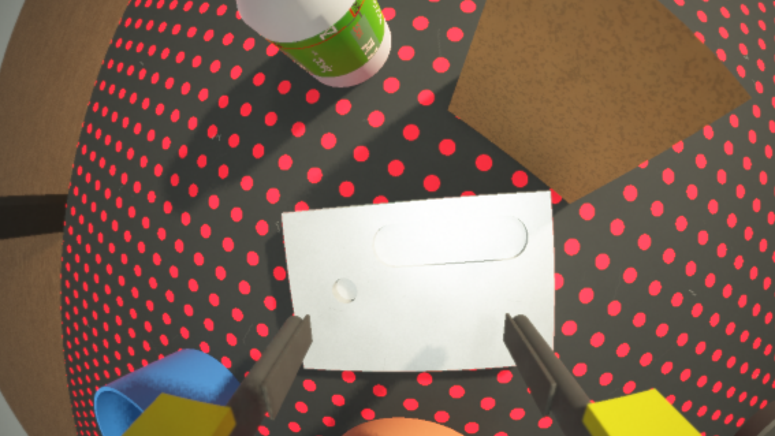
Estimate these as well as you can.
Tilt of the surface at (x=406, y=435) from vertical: 4 deg
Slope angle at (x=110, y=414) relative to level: 89 deg
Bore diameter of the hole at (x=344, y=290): 11 mm
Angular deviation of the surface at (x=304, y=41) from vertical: 1 deg
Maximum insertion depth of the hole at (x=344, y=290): 6 mm
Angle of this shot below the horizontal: 78 deg
